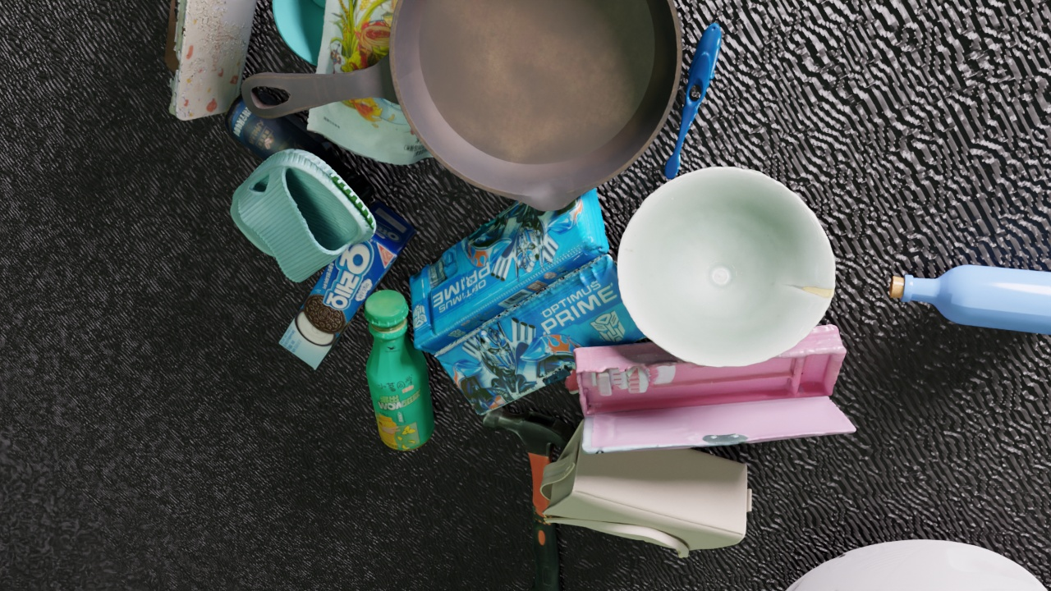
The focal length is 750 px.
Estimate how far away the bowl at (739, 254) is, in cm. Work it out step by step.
Edge pixels: (616, 264), (836, 264)
Physical span ~ 19.0 cm
Apparent span = 836 - 616 = 220 px
Depth = focal length * physical span / apparent span = 750 * 19.0 / 220 = 64.8 cm
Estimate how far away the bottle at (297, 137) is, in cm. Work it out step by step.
Edge pixels: (224, 124), (372, 187)
Physical span ~ 16.3 cm
Apparent span = sqrt((372 - 224)**2 + (187 - 124)**2) = 161 px
Depth = focal length * physical span / apparent span = 750 * 16.3 / 161 = 75.9 cm
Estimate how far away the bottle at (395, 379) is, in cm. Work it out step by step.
Edge pixels: (386, 289), (407, 450)
Physical span ~ 18.3 cm
Apparent span = sqrt((407 - 386)**2 + (450 - 289)**2) = 162 px
Depth = focal length * physical span / apparent span = 750 * 18.3 / 162 = 84.7 cm
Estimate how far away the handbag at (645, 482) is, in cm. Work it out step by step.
Edge pixels: (544, 467), (747, 519)
Physical span ~ 22.2 cm
Apparent span = sqrt((747 - 544)**2 + (519 - 467)**2) = 210 px
Depth = focal length * physical span / apparent span = 750 * 22.2 / 210 = 79.3 cm
